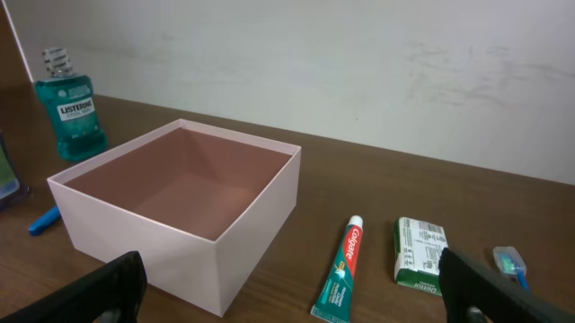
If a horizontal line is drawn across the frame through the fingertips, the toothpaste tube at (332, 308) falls below it.
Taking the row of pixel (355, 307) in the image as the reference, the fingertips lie above it.
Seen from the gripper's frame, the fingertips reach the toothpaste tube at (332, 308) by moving 4.3cm right, 16.0cm down and 11.3cm forward.
